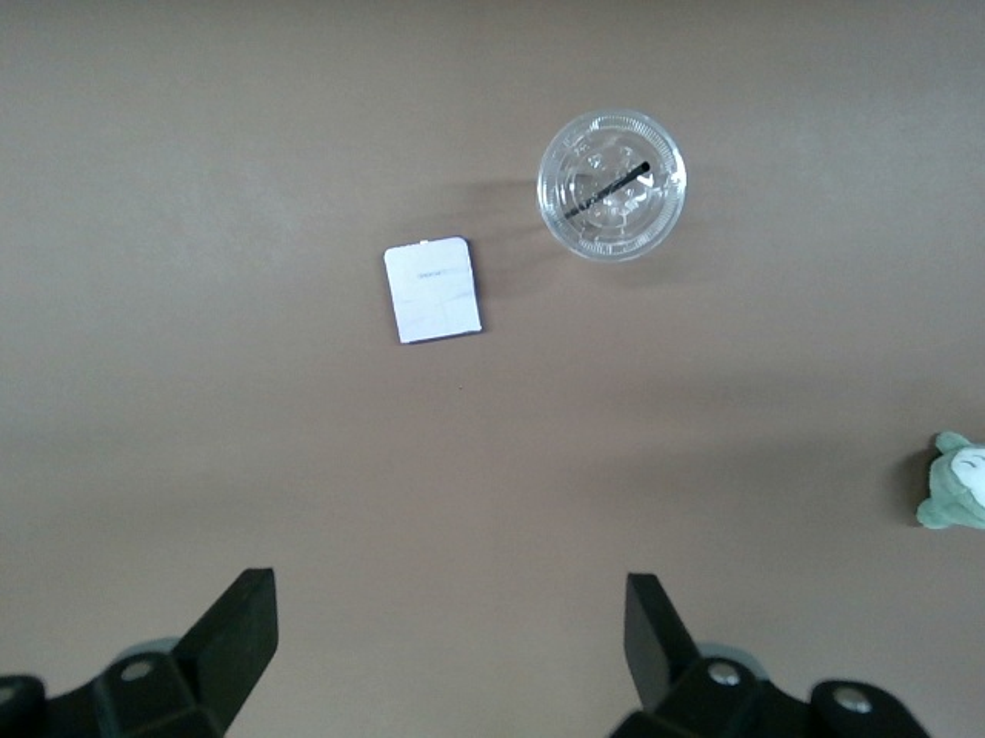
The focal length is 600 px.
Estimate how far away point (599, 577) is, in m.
0.589
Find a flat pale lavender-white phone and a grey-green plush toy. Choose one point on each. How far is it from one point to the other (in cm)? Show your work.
Flat pale lavender-white phone: pixel (433, 291), depth: about 53.3 cm
Grey-green plush toy: pixel (954, 485), depth: about 52.6 cm
Difference in the image plane: about 49.6 cm
Depth difference = 53.3 - 52.6 = 0.7 cm
Straight-line distance = sqrt(difference in the image plane^2 + depth difference^2) = sqrt(49.6^2 + 0.7^2) = 49.6 cm
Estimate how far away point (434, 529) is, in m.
0.580
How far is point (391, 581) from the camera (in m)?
0.590
